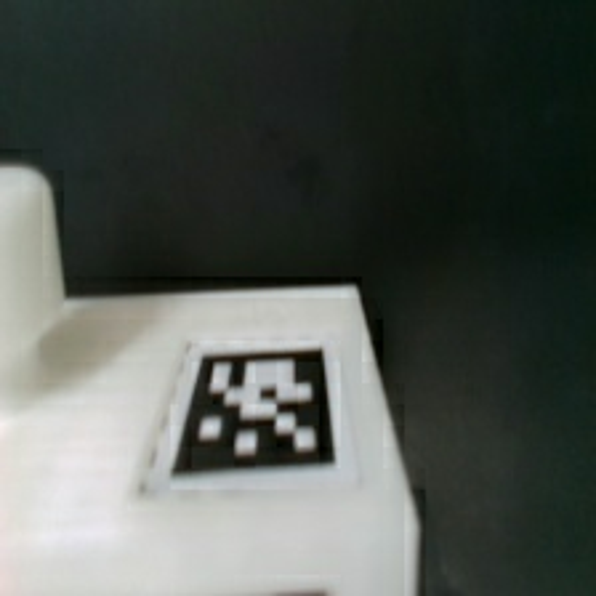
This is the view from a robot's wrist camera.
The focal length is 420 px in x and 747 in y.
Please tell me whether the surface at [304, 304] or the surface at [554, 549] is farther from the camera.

the surface at [554, 549]

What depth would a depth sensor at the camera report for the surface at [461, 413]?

9.7 cm

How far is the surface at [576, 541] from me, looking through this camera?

10.4 cm

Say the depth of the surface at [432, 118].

8.6 cm

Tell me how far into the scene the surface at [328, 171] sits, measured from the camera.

8.7 cm

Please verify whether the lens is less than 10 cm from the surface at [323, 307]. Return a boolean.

true

